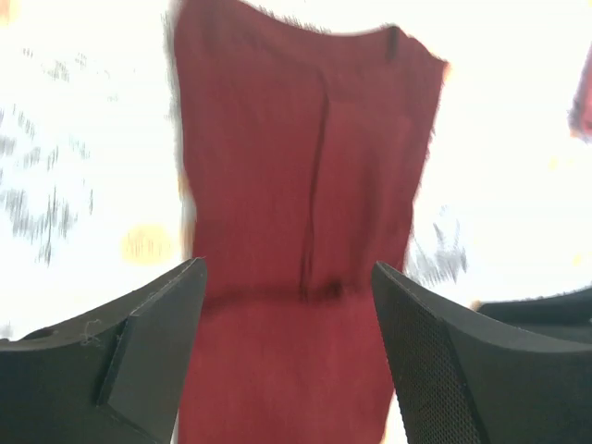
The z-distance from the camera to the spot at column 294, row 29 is 274 mm.
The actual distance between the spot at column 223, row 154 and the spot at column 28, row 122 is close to 120 mm.
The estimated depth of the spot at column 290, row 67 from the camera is 278 mm.
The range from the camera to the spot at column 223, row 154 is 267 mm.
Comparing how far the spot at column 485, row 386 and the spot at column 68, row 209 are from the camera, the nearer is the spot at column 485, row 386.
